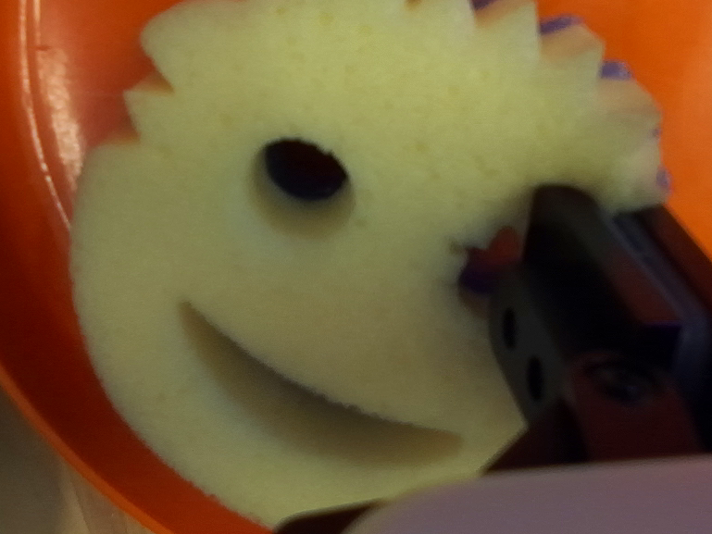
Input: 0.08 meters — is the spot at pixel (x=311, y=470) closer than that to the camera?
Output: No
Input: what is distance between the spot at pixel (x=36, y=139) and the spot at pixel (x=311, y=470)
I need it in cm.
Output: The distance is about 8.5 centimeters.
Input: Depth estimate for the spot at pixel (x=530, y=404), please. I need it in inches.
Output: 5.6 inches or so.
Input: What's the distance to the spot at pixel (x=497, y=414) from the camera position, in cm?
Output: About 17.2 centimeters from the camera.
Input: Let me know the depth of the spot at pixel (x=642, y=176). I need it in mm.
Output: The spot at pixel (x=642, y=176) sits about 152 millimeters away.
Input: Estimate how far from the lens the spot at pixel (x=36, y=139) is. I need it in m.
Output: That's 0.193 meters.
